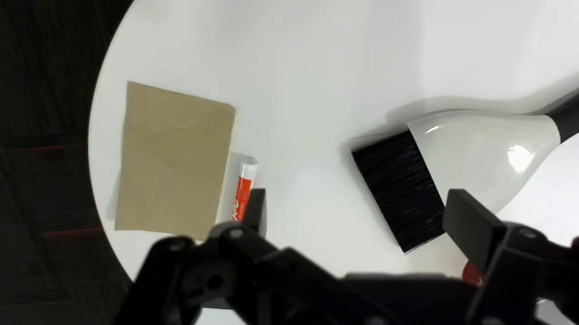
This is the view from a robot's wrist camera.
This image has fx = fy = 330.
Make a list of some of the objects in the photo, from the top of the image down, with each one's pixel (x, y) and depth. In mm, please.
1. brown paper piece: [175, 146]; 345 mm
2. white brush: [410, 174]; 344 mm

